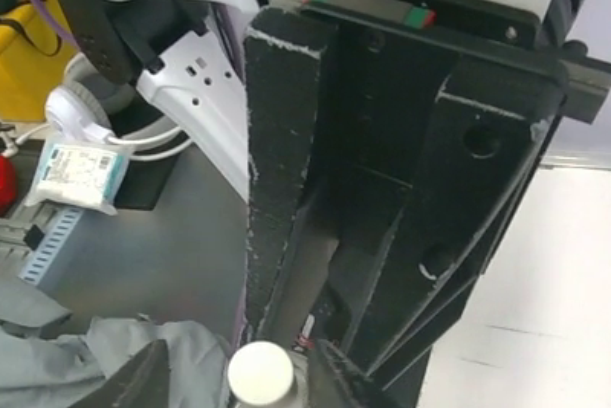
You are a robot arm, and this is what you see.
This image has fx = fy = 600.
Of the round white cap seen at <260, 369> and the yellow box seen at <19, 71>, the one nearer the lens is the round white cap.
